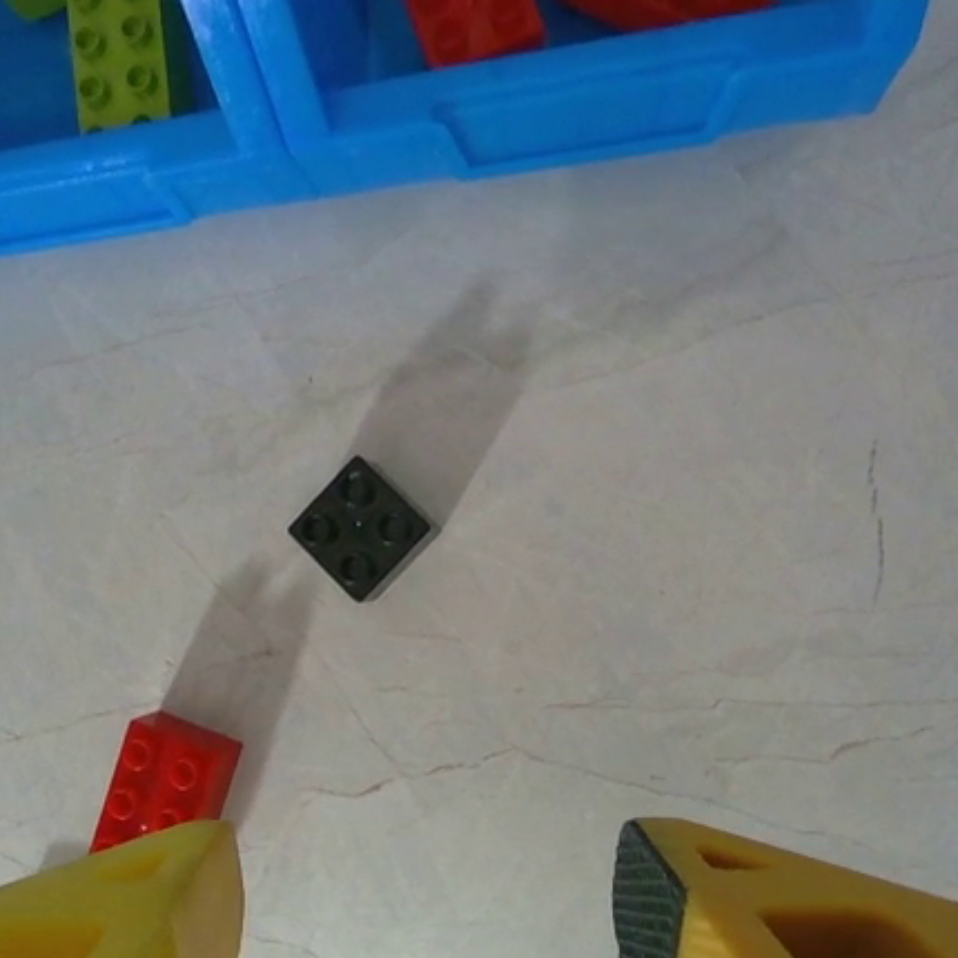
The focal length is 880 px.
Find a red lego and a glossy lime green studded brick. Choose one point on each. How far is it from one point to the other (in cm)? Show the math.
Red lego: pixel (174, 767), depth ~ 26.2 cm
Glossy lime green studded brick: pixel (130, 43), depth ~ 26.9 cm
Gap across the image ~ 22.3 cm
Depth gap = 26.9 - 26.2 = 0.7 cm
Distance = sqrt(gap across the image**2 + depth gap**2) = sqrt(22.3**2 + 0.7**2) = 22.3 cm
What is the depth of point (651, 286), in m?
0.26
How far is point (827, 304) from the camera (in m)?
0.25
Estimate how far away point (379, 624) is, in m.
0.28
